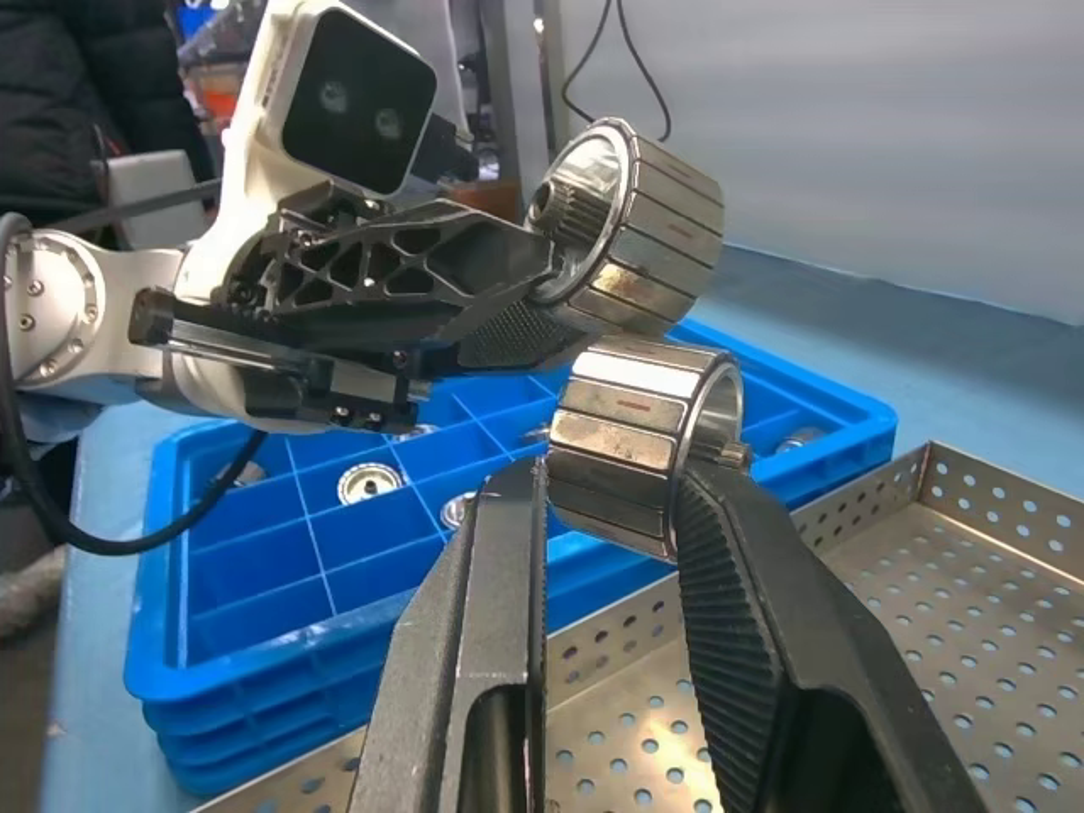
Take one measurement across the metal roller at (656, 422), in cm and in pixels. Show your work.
Physical size ≈ 3.3 cm
Endpoints: (616, 542), (682, 346)
Apparent size = √((682 - 616)² + (542 - 346)²) = 207 px
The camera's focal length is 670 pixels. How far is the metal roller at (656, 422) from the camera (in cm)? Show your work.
Distance from the camera = focal length × physical size / apparent size = 670 × 3.3 / 207 = 10.7 cm
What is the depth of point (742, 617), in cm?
6.8
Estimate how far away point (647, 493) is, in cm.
9.7
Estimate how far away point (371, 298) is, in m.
0.134
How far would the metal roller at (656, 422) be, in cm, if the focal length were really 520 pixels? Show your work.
Distance from the camera = focal length × physical size / apparent size = 520 × 3.3 / 207 = 8.3 cm
